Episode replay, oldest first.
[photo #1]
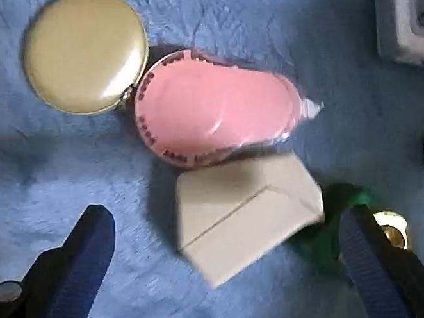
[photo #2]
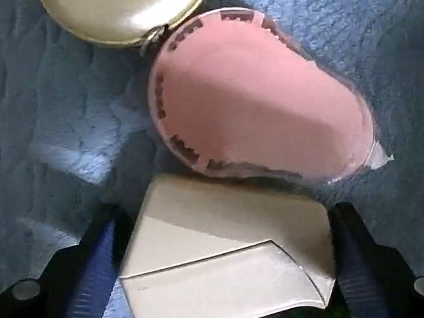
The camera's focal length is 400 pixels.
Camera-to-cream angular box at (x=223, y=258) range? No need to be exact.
97 mm

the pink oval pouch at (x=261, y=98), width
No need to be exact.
42 mm

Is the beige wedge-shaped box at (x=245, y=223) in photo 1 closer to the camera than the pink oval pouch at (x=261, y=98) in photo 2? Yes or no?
no

